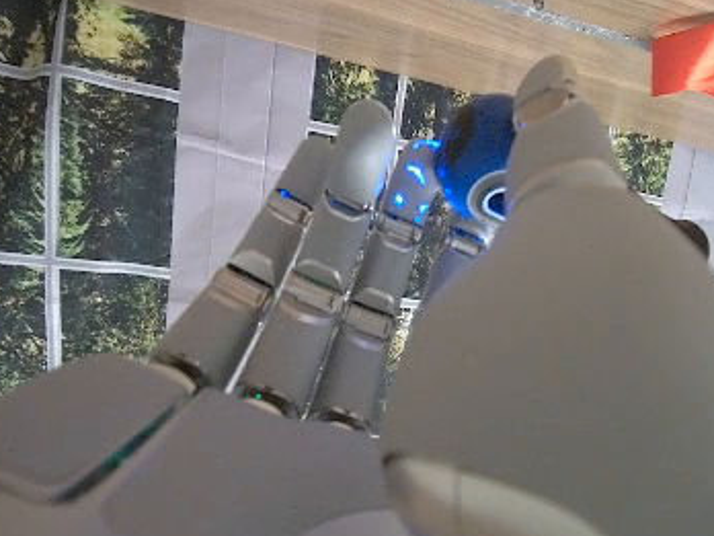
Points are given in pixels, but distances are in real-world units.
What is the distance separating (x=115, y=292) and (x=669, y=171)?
0.83m

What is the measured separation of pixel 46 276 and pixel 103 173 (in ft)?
0.44

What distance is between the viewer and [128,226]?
23.55 inches

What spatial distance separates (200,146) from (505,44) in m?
0.37

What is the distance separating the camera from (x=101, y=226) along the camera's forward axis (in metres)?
0.59

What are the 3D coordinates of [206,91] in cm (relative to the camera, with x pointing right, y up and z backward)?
(-17.7, 19.4, -59.3)

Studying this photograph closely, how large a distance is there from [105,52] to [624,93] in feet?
1.96

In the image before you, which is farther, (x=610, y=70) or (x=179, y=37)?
(x=179, y=37)

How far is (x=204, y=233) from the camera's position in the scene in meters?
0.61

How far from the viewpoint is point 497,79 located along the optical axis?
56.0cm

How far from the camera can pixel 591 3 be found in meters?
0.34

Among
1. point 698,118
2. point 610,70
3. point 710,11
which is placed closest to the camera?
point 710,11

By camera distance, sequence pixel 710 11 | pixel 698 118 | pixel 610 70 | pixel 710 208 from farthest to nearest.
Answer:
pixel 710 208 → pixel 698 118 → pixel 610 70 → pixel 710 11

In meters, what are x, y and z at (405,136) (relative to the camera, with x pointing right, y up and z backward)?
(0.069, 0.164, -0.634)

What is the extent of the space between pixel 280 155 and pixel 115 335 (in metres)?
0.30

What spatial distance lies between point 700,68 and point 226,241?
52.8 cm

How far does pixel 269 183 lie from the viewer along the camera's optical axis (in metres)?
0.62

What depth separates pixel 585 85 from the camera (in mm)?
519

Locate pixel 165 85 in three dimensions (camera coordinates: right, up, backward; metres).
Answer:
(-0.222, 0.196, -0.586)

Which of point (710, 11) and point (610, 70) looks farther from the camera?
point (610, 70)

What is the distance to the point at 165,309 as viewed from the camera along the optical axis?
620 millimetres

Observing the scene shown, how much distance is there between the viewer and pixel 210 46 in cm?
58.9

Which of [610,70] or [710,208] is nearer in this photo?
[610,70]
